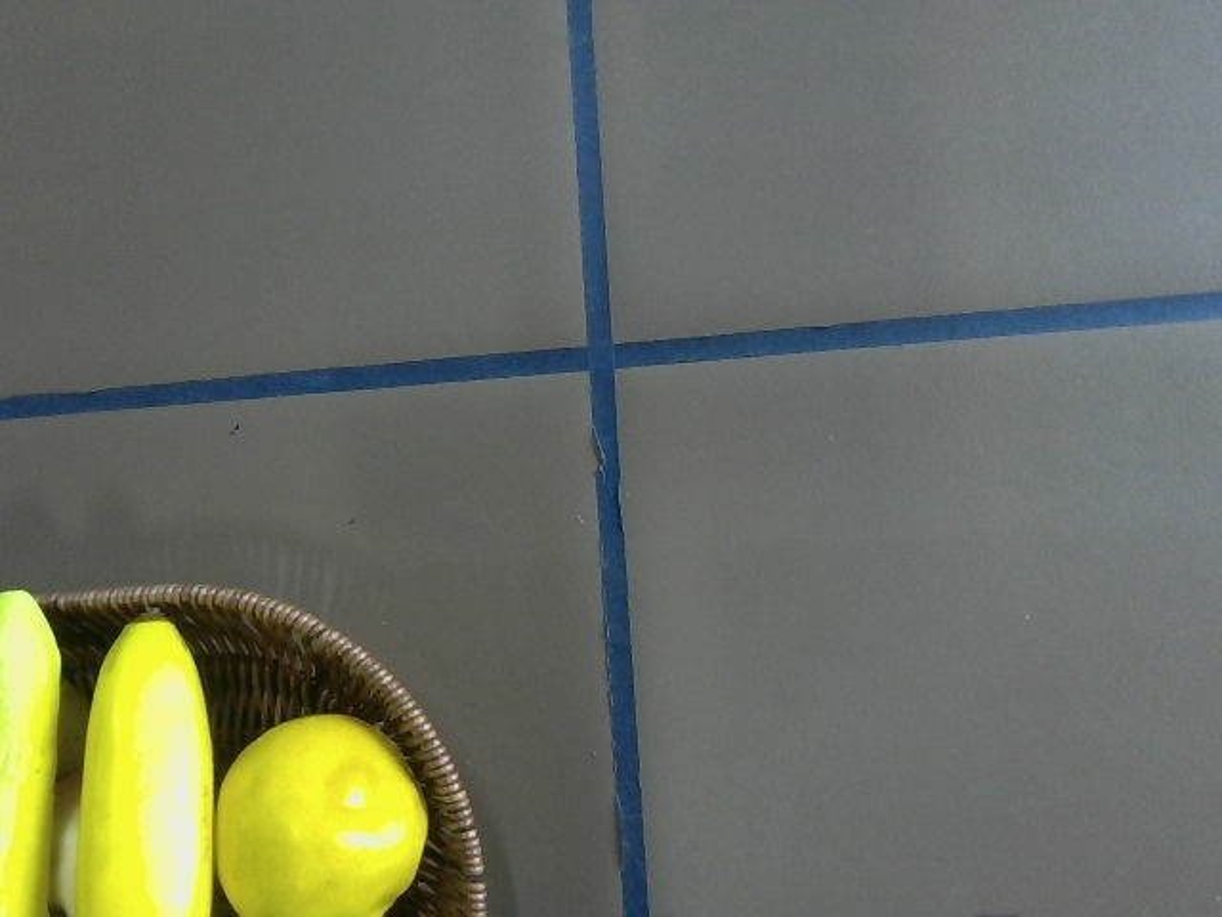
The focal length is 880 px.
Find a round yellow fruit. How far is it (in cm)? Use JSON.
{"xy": [323, 824], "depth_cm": 29.1}
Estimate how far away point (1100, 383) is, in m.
0.34
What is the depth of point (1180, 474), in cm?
33.3
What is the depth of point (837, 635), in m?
0.35
